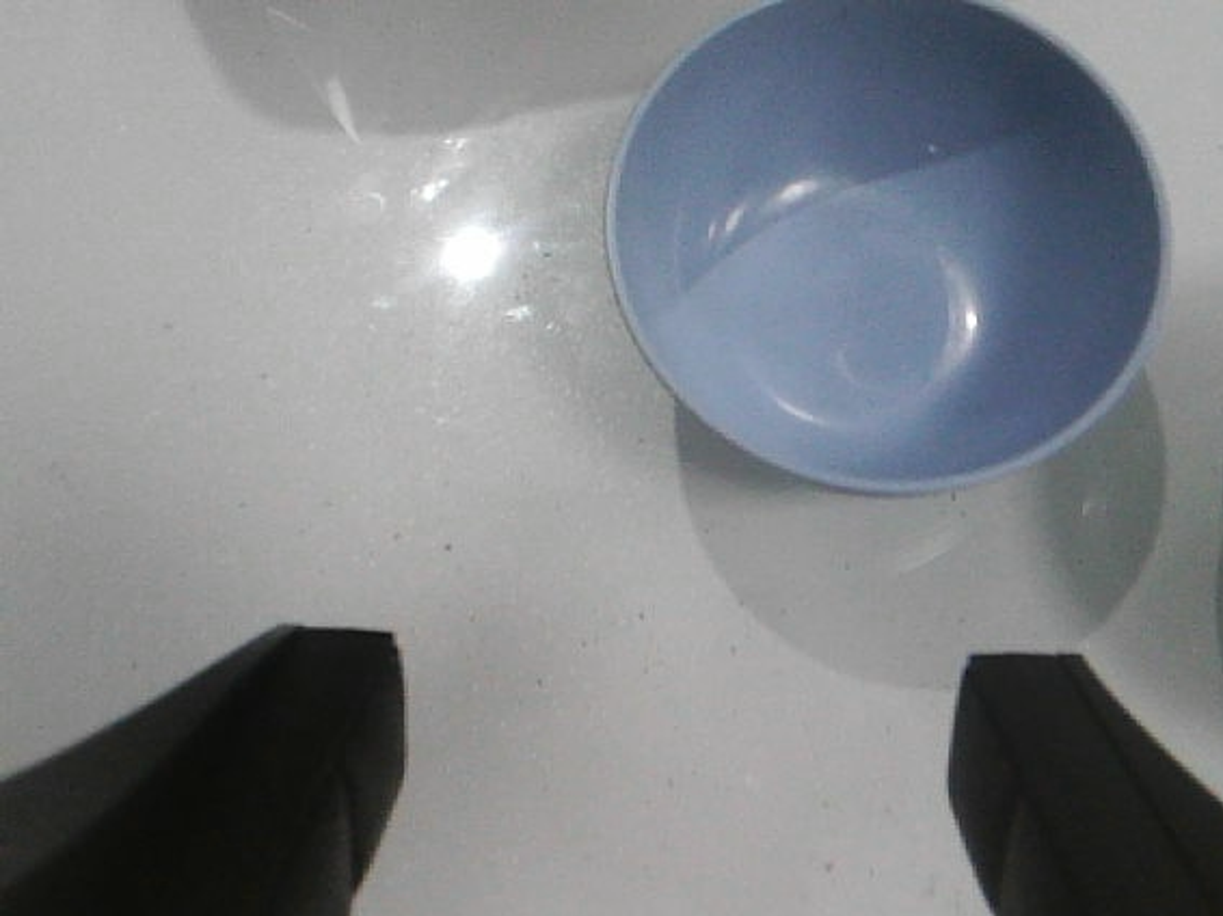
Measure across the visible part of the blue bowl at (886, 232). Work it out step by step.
Actual size ≈ 13.1 cm
Edge pixels: (610, 247), (1163, 247)
Size in the image = 1163 - 610 = 553 px
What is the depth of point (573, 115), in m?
0.327
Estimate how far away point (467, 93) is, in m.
0.329
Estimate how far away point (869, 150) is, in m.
0.306
